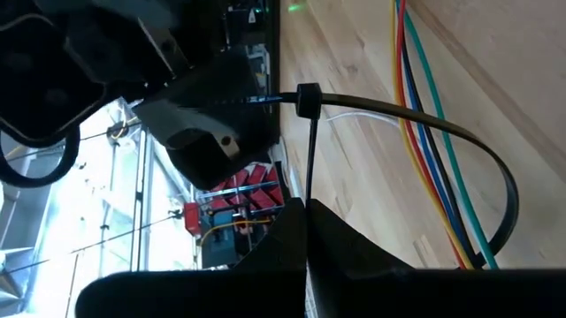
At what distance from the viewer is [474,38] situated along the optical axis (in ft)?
0.367

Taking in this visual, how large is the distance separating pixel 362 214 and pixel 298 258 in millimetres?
217

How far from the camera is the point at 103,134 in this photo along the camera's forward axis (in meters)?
3.395

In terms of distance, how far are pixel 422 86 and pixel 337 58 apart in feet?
0.408

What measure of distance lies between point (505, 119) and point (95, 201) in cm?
357.7

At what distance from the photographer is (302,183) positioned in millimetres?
526

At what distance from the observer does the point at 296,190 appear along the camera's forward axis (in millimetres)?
570

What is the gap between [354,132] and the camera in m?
0.248

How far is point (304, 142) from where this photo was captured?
1.500ft

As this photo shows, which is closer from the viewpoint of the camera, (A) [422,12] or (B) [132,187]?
(A) [422,12]

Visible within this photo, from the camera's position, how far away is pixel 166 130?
13.8 cm

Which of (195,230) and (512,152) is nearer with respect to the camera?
(512,152)

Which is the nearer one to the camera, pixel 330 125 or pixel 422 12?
pixel 422 12

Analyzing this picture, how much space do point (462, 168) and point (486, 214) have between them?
0.073 feet

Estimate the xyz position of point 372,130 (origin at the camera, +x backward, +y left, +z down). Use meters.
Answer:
(-0.212, -0.065, -0.023)

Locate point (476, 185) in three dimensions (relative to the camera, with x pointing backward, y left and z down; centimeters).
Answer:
(-12.5, -8.4, 1.0)

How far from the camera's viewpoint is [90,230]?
2.858m
